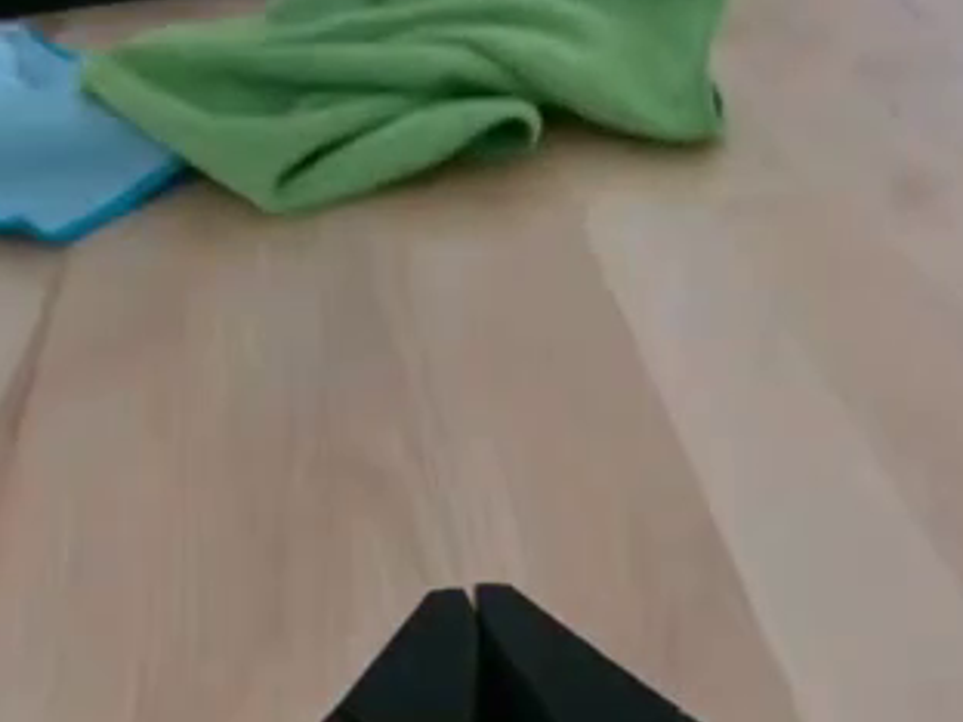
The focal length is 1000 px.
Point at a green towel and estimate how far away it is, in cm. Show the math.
Pixel: (319, 97)
Endpoints: (128, 119), (721, 14)
Apparent size = sqrt((721 - 128)^2 + (119 - 14)^2) = 602 px
True size ≈ 23.6 cm
Depth = focal length * true size / apparent size = 1000 * 23.6 / 602 = 39.2 cm
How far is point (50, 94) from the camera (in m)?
0.409
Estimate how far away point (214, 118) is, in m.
0.381
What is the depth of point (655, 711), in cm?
7.5
